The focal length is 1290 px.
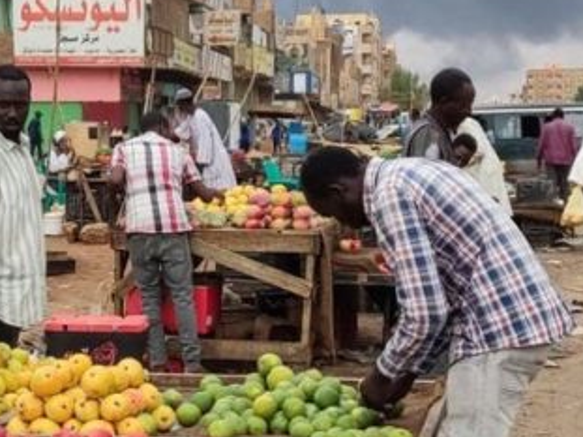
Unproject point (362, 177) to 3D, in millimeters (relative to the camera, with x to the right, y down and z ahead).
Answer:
(235, -139, 4394)

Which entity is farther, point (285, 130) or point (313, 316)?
point (285, 130)

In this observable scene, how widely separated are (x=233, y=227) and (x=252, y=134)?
31.4 meters

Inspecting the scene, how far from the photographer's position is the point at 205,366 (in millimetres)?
9922

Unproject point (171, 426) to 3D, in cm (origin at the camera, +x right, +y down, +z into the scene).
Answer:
(-47, 81, 500)

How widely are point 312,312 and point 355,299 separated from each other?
0.92 m

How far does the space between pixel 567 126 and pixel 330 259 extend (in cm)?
1084

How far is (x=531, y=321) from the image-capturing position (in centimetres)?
430

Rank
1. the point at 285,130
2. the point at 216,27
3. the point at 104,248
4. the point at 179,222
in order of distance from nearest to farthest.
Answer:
1. the point at 179,222
2. the point at 104,248
3. the point at 285,130
4. the point at 216,27

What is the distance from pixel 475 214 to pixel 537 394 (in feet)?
16.6

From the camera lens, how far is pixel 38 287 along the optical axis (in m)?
6.03

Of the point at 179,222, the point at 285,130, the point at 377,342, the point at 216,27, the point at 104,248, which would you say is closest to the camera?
the point at 179,222

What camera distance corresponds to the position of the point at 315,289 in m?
9.77

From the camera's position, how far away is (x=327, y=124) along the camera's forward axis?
42.2 metres

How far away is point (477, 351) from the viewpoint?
14.2 ft

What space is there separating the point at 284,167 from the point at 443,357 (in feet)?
65.3

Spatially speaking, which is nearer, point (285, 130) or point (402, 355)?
point (402, 355)

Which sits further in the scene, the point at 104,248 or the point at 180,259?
the point at 104,248

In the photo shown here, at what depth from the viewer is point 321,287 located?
9.81 m

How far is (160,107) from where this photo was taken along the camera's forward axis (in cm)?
994

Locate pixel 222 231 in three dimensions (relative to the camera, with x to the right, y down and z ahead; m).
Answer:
(-0.52, 0.10, 9.53)

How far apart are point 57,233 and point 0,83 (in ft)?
43.6

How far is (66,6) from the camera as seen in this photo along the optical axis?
4039 centimetres
